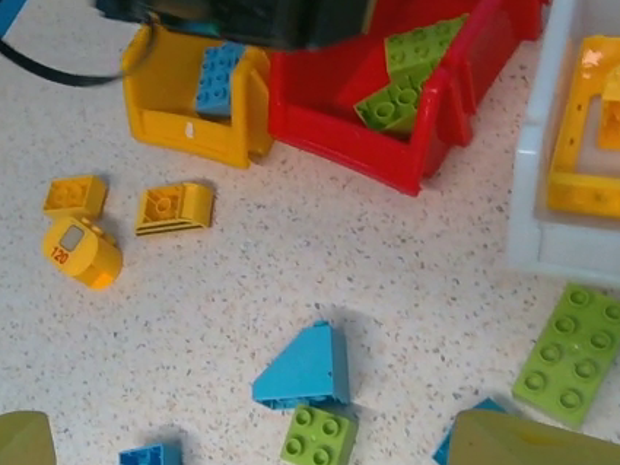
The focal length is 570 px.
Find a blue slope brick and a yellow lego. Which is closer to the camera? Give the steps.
Blue slope brick: pixel (308, 375), depth ≈ 31.1 cm
Yellow lego: pixel (175, 207), depth ≈ 42.7 cm
Depths: 31.1 < 42.7
Closer to the camera: blue slope brick
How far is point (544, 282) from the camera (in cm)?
31.0
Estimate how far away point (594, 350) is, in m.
0.266
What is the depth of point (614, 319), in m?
0.266
